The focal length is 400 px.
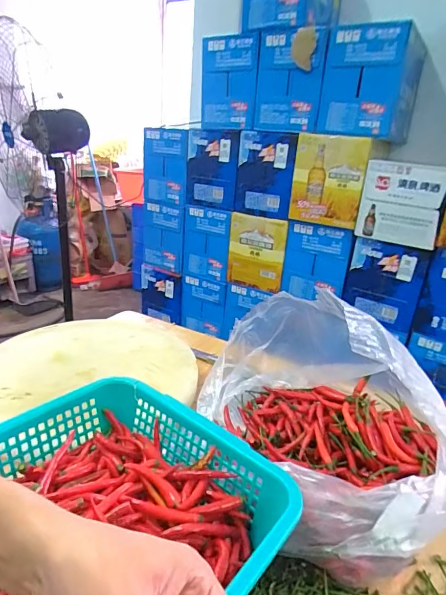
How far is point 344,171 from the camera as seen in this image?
1217 millimetres

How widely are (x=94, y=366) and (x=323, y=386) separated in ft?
1.258

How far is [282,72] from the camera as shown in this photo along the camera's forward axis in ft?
4.114

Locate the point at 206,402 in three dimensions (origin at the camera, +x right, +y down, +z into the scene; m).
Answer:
(-0.023, 0.150, 0.563)

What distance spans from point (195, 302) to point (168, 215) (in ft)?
1.275

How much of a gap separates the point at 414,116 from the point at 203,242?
2.817ft

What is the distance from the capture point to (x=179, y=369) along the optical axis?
69.4 cm

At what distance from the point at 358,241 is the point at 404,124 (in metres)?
0.437

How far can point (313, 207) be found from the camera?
1296 mm

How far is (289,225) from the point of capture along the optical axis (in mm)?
1370

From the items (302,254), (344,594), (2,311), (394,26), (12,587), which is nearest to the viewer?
(12,587)

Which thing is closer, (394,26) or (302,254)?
(394,26)

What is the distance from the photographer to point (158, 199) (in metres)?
1.724

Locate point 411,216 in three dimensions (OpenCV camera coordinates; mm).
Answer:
(551, -236, 1152)

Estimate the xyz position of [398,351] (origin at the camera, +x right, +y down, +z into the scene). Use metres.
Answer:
(0.218, 0.067, 0.490)

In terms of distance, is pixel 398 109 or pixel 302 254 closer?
pixel 398 109

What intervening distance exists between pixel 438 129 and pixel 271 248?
66.2 cm

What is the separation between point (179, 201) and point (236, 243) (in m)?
0.324

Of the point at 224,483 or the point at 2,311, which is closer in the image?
the point at 224,483

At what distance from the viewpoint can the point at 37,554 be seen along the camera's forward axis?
0.223 metres

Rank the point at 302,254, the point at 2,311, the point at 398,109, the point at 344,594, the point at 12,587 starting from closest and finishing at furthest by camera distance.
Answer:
the point at 12,587, the point at 344,594, the point at 398,109, the point at 302,254, the point at 2,311

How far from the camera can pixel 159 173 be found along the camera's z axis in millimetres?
1664

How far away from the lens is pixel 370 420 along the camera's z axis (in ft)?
1.677
